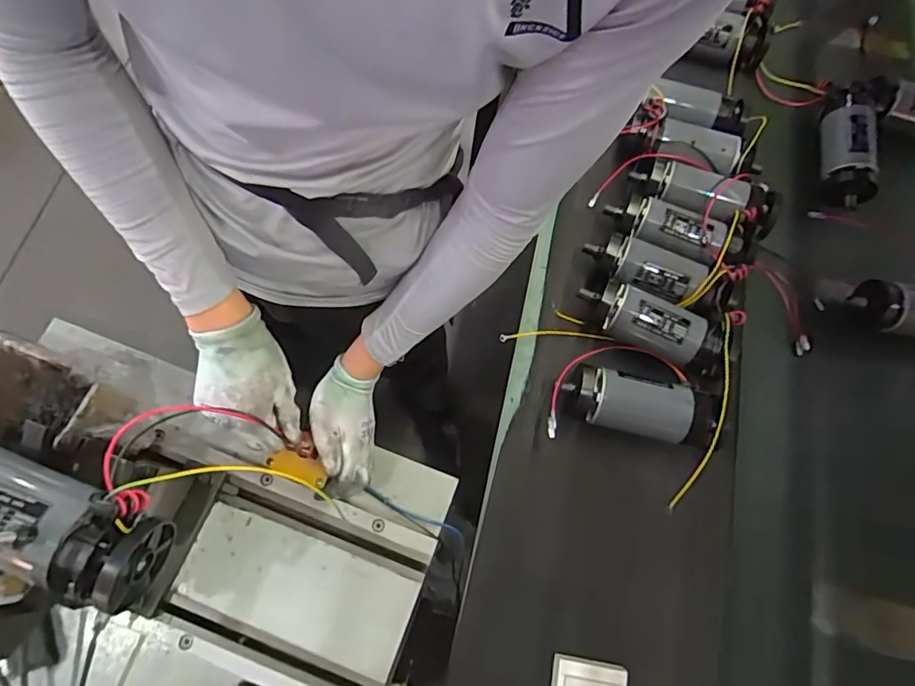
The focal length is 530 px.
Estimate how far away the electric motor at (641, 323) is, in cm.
75.4
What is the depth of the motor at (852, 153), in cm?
84.8
